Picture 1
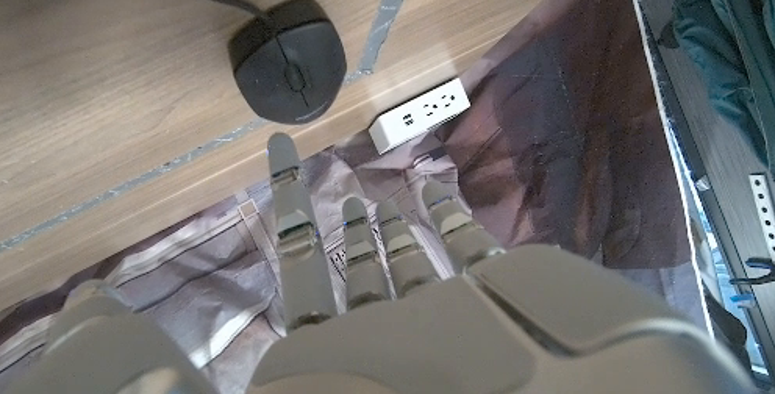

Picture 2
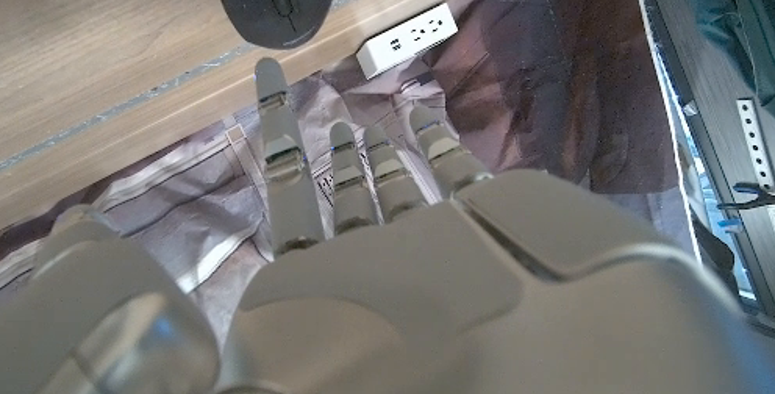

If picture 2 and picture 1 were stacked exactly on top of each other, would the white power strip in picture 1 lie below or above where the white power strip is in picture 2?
Below
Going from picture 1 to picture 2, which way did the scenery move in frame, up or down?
Up
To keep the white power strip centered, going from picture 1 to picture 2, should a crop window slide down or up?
Up
